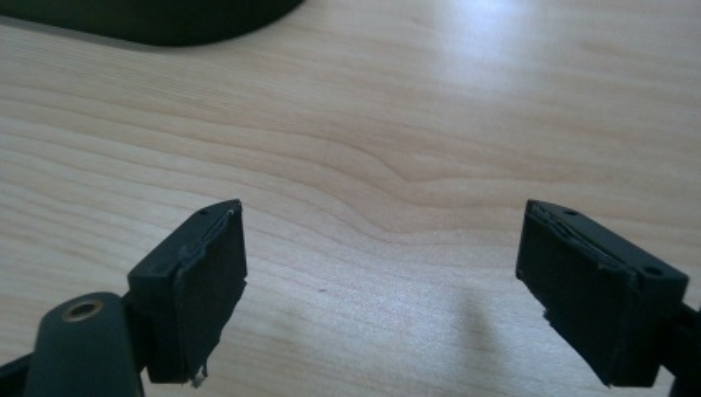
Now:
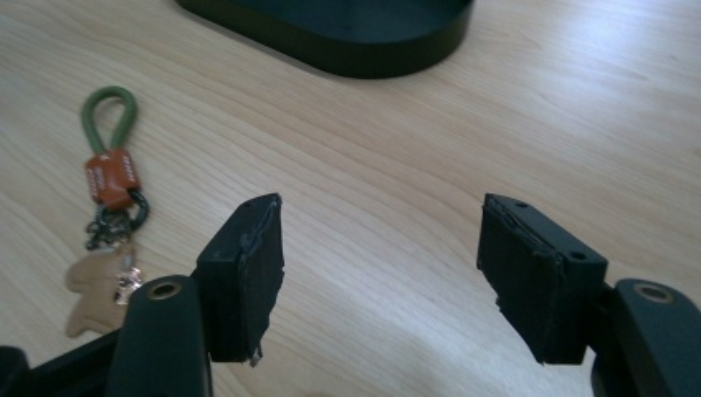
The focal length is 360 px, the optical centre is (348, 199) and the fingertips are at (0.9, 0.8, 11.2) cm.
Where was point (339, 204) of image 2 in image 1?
[187, 198]
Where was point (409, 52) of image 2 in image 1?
[261, 1]
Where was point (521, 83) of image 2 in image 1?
[390, 13]
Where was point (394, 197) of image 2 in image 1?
[257, 172]
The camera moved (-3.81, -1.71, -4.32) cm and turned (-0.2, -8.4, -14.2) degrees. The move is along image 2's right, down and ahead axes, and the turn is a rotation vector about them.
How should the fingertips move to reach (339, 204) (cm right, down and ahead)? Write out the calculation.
Match in image 1: (187, 198)
Lens distortion: small
Without the rotation = (187, 198) rotated by (0.2, 8.4, 14.2) degrees = (251, 166)
Shift in x = 251 − 339 = -88 px
Pixels from centre = 251 − 348 = -97 px
Depth = (focal length × move right − pixels from centre × move ahead) / shift = (360 × (-3.81) − (-97) × (-4.32)) / (-88) = (-1371.6 − 419.04) / (-88) = -1790.64 / (-88) = 20.3 cm
Right of the camera = (x − centre x) × depth / focal length = (339 − 348) × 20.3 / 360 = -0.5 cm
Down from the camera = (y − centre y) × depth / focal length = (204 − 199) × 20.3 / 360 = 0.3 cm
From the fingertips = (right, down, depth) − fingertips = (-0.5, 0.3, 20.3) − (0.9, 0.8, 11.2) = (-1.4, -0.5, 9.1) cm
Is that point where the fingertips would close? no
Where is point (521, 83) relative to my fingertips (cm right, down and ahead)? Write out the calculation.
Match in image 1: (390, 13)
Lens distortion: small
Without the rotation = (390, 13) rotated by (0.2, 8.4, 14.2) degrees = (491, 28)
Shift in y = 28 − 83 = -55 px
Pixels from centre = 28 − 199 = -171 px
Depth = (focal length × move down − pixels from centre × move ahead) / shift = (360 × (-1.71) − (-171) × (-4.32)) / (-55) = (-615.6 − 738.72) / (-55) = -1354.32 / (-55) = 24.6 cm
Right of the camera = (x − centre x) × depth / focal length = (521 − 348) × 24.6 / 360 = 11.8 cm
Down from the camera = (y − centre y) × depth / focal length = (83 − 199) × 24.6 / 360 = -7.9 cm
From the fingertips = (right, down, depth) − fingertips = (11.8, -7.9, 24.6) − (0.9, 0.8, 11.2) = (10.9, -8.7, 13.4) cm
Is that point where the fingertips would close? no
